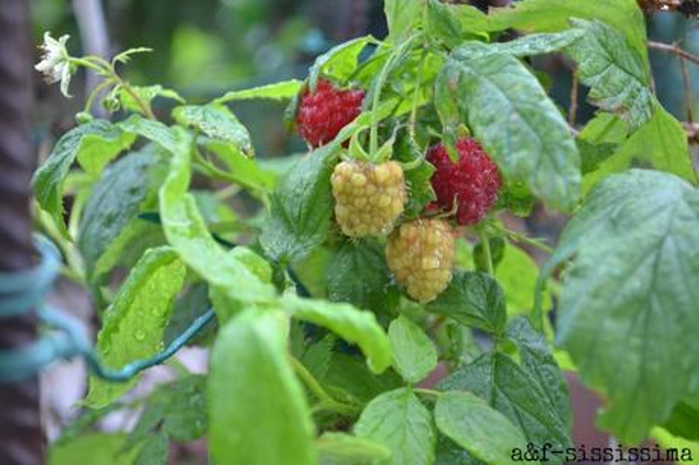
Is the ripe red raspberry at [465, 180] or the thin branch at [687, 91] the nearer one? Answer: the ripe red raspberry
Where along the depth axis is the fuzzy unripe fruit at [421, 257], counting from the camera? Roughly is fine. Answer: 0.37 m
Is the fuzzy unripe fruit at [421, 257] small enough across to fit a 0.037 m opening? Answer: yes
